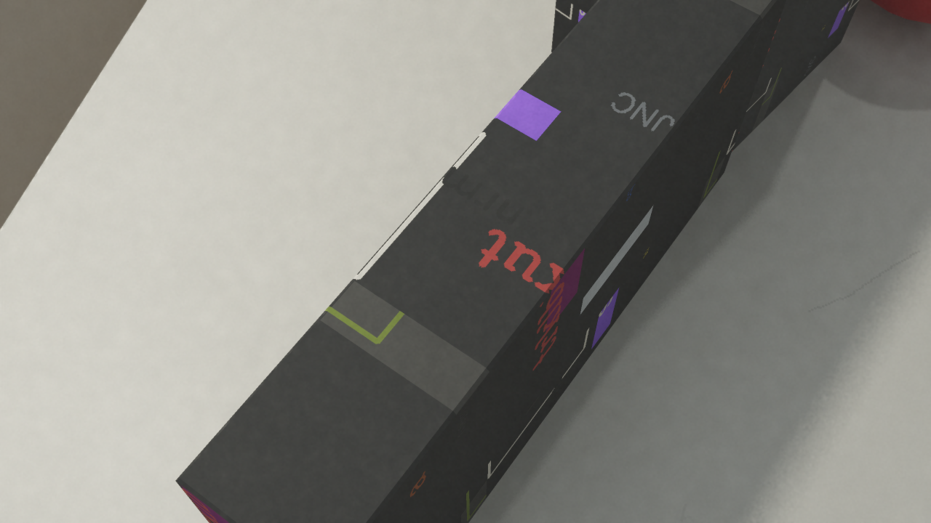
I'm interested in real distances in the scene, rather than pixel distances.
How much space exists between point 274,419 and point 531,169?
0.261ft

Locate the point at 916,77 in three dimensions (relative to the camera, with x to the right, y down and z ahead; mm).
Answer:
(155, -63, 367)

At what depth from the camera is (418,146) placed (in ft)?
1.17

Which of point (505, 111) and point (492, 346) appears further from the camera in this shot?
point (505, 111)

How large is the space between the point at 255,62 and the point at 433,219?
16.4 cm

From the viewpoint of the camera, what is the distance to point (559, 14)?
0.35 m

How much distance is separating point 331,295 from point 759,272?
13.2 centimetres

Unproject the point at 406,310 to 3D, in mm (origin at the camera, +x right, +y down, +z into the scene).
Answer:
(-12, 10, 225)

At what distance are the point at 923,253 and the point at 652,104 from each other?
13.4 centimetres

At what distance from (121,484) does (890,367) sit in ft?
0.74

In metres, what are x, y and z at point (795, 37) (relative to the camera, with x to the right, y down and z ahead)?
(0.099, -0.067, 0.322)

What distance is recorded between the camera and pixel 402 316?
0.22 metres

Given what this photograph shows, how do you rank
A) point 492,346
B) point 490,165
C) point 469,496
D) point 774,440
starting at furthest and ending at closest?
point 774,440 → point 469,496 → point 490,165 → point 492,346

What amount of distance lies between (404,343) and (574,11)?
0.549ft

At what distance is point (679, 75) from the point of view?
10.01 inches

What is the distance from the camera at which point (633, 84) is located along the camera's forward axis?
0.25 metres

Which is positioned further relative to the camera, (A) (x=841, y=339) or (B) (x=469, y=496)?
(A) (x=841, y=339)

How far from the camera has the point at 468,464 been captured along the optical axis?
0.25 m

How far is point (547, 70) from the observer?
0.26 meters

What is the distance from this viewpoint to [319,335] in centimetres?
22.2

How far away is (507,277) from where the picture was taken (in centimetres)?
22.8

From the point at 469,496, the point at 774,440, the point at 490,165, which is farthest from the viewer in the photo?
the point at 774,440

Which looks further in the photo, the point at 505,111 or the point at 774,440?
the point at 774,440
